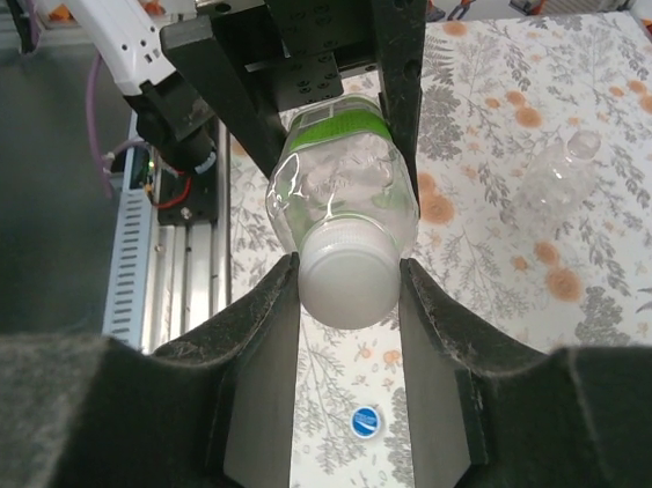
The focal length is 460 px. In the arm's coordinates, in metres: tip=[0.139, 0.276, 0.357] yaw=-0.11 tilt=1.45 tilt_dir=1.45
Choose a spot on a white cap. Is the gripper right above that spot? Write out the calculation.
White cap: pixel (349, 271)
Going straight down, the gripper lands at: (352, 267)
Gap right in the picture ≈ -0.002 m
Gap up in the picture ≈ -0.007 m
Picture right, in the arm's axes = (cos(yaw), sin(yaw)) = (cos(-0.11), sin(-0.11)) = (0.994, -0.110)
Picture up, in the arm's axes = (-sin(yaw), cos(yaw)) = (0.110, 0.994)
Move = gap right * picture right + gap up * picture up = -0.002 * (0.994, -0.110) + (-0.007) * (0.110, 0.994) = (-0.003, -0.007) m
Target = tip + move = (0.139, 0.276) + (-0.003, -0.007) = (0.136, 0.269) m
Length of the move = sqrt((-0.003)^2 + (-0.007)^2) = 0.008 m
Lined up (within 0.02 m)? 0.008 < 0.02, so yes
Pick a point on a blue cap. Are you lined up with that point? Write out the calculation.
Blue cap: pixel (364, 422)
Going straight down, the gripper lands at: (352, 267)
Gap right in the picture ≈ 0.027 m
Gap up in the picture ≈ 0.000 m
Picture right, in the arm's axes = (cos(yaw), sin(yaw)) = (cos(-0.11), sin(-0.11)) = (0.994, -0.110)
Picture up, in the arm's axes = (-sin(yaw), cos(yaw)) = (0.110, 0.994)
Move = gap right * picture right + gap up * picture up = 0.027 * (0.994, -0.110) + 0.000 * (0.110, 0.994) = (0.027, -0.003) m
Target = tip + move = (0.139, 0.276) + (0.027, -0.003) = (0.166, 0.273) m
Length of the move = sqrt(0.027^2 + (-0.003)^2) = 0.027 m
Lined up (within 0.02 m)? 0.027 >= 0.02, so no
